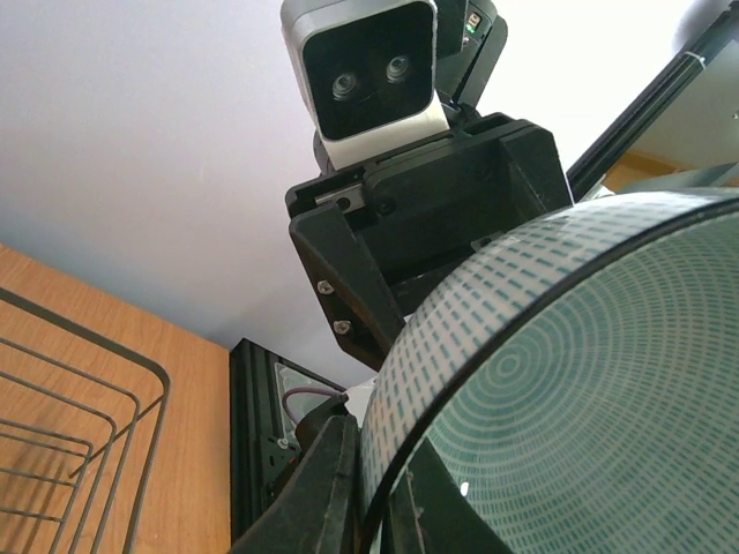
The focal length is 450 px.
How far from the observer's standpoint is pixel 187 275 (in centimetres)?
69.6

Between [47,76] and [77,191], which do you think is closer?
[47,76]

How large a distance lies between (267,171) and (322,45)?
1.782 ft

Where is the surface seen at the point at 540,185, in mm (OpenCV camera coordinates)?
(60, -32, 154)

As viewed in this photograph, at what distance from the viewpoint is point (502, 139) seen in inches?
6.60

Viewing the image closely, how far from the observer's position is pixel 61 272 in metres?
0.60

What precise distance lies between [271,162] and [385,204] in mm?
518

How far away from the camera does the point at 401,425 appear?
64 mm

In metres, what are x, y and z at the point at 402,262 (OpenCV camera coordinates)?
(0.016, -0.007, 0.194)

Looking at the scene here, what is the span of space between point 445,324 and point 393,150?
13.1cm

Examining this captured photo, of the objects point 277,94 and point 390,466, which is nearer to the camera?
point 390,466

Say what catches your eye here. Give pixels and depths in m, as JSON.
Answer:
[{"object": "bowl", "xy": [577, 381], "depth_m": 0.130}]

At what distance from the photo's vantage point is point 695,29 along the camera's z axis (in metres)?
0.76

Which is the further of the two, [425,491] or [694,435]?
[694,435]

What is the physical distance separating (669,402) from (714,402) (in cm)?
1.0

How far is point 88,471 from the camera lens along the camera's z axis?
40.9 cm

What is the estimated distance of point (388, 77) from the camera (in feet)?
0.50

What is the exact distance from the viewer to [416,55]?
14.9cm
